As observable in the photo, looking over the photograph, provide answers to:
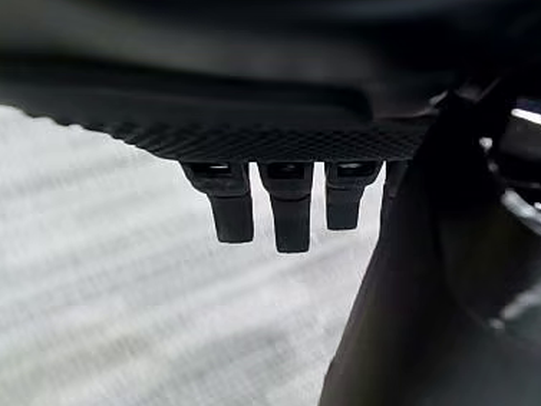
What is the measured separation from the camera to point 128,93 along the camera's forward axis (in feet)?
0.22

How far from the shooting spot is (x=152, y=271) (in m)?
0.60

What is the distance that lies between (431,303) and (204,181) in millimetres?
95

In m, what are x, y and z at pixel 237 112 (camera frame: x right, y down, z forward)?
(-0.005, -0.014, 0.071)

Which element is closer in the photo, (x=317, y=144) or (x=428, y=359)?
(x=428, y=359)

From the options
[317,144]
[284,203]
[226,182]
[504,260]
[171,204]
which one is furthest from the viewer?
[171,204]

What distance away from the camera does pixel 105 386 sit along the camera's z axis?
0.56 meters

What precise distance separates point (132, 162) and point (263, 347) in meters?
0.31

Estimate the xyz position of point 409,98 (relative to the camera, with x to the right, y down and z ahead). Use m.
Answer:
(0.020, -0.015, 0.062)

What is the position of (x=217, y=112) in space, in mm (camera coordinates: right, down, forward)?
(-8, -14, 72)

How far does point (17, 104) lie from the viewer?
7.2cm

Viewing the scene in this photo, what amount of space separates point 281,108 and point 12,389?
62.7 centimetres

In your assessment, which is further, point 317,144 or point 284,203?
point 284,203

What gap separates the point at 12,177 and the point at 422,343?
678mm

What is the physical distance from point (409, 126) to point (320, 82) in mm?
23

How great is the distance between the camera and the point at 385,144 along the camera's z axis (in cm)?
8.4

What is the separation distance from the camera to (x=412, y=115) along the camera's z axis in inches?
2.71

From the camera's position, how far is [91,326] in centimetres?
58.2

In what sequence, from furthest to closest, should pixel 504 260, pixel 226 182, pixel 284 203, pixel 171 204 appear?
pixel 171 204, pixel 284 203, pixel 226 182, pixel 504 260

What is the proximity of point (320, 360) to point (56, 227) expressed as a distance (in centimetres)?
38.4

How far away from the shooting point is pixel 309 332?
574 mm

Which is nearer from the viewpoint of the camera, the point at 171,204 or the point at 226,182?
the point at 226,182

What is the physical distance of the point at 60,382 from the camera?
56.6 cm
